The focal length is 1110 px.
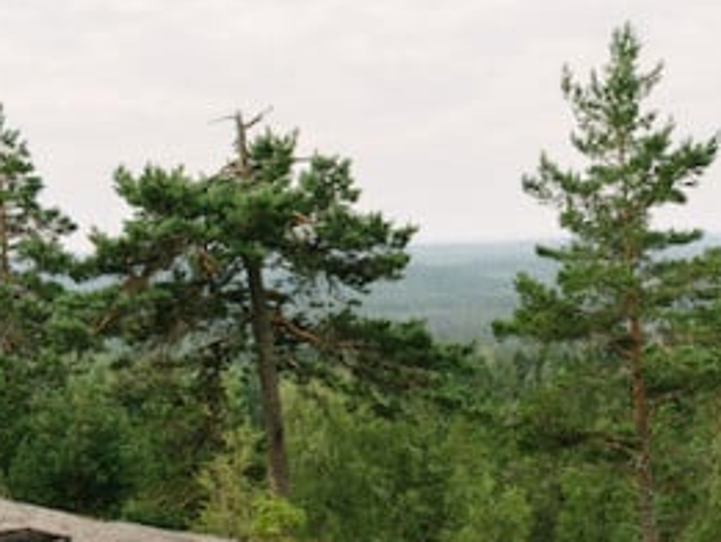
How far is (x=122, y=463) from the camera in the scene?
90.6 feet

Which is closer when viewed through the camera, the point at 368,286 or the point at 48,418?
the point at 368,286

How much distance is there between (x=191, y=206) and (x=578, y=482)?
33581 millimetres

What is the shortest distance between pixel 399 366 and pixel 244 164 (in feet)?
17.4

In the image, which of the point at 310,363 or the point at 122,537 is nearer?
the point at 122,537

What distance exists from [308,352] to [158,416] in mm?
3531

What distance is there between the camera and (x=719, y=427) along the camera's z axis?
172 feet

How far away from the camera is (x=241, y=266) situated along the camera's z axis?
22438 millimetres

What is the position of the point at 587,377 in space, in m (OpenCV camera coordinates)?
(5.19, 2.52, 27.72)

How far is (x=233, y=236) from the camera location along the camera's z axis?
21069 mm

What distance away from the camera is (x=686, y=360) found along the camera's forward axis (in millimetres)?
25283

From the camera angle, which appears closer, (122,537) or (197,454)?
(122,537)

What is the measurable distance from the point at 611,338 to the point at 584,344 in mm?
1128

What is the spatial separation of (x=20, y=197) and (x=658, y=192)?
17.7 metres

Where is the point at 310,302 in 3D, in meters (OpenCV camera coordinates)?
(-1.06, 0.66, 23.11)

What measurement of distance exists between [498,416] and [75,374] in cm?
1149

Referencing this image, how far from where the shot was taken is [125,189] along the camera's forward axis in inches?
866

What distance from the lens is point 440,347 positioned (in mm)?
23075

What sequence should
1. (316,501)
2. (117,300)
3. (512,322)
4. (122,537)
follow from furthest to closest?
(316,501), (512,322), (117,300), (122,537)

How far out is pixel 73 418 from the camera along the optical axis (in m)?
27.3

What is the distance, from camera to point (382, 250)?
22.2 metres

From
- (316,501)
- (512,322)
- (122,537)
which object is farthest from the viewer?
(316,501)

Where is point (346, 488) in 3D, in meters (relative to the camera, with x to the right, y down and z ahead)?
(-0.74, 9.98, 51.75)
